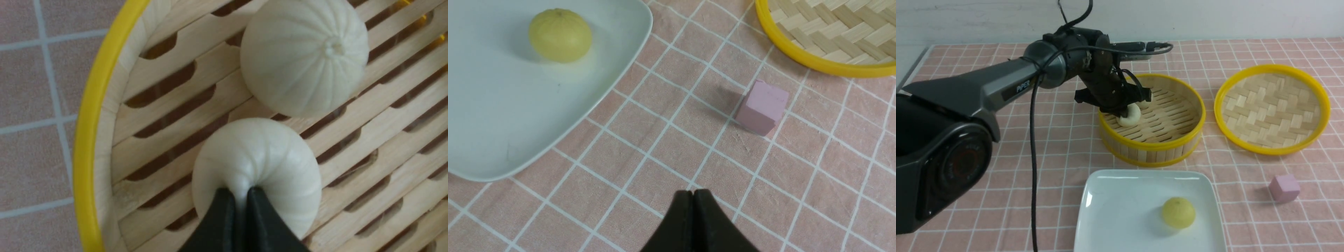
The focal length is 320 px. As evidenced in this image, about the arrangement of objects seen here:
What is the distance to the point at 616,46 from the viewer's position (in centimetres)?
33.3

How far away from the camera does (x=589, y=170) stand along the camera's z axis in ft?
0.94

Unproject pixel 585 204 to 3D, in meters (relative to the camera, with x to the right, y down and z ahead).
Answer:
(-0.080, 0.063, 0.275)

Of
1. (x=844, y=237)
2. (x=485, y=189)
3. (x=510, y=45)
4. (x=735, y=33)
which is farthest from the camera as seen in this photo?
(x=735, y=33)

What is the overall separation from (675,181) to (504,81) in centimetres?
18.9

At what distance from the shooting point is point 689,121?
31.7cm

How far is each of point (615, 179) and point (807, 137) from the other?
19.6 centimetres

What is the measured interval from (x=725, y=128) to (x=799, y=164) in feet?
0.26

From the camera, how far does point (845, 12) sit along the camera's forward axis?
37.9cm

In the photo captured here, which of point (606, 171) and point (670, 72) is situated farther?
point (670, 72)

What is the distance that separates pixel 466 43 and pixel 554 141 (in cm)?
14.8

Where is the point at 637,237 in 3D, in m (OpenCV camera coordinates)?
(-0.035, 0.089, 0.270)

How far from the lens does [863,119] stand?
34.3 cm

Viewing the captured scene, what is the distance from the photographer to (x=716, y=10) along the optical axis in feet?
1.24

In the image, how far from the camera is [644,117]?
31.3cm

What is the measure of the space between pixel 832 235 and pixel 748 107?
13.9cm

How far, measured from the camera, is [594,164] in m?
0.29

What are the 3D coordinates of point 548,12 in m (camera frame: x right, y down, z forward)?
(-0.120, -0.110, 0.293)

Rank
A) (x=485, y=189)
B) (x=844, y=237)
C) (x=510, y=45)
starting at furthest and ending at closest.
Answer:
(x=510, y=45)
(x=844, y=237)
(x=485, y=189)

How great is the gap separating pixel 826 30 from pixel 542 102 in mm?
323

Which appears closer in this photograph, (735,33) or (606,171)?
(606,171)

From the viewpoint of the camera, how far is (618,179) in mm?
287

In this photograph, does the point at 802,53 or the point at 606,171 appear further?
the point at 802,53
